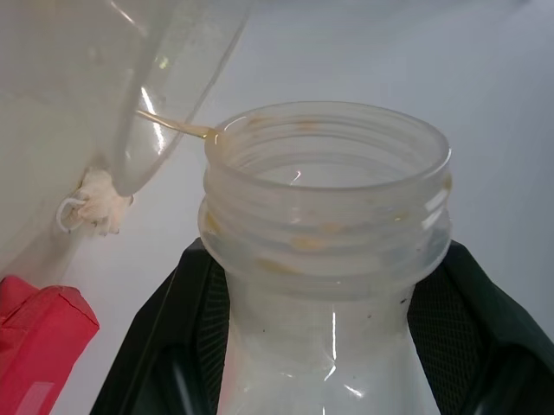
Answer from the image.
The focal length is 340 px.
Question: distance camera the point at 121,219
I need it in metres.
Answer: The depth is 0.556m.

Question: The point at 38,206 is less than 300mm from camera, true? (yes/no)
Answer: No.

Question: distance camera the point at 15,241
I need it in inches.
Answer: 15.6in or so.

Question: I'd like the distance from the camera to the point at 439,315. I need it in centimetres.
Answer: 7.2cm, roughly.

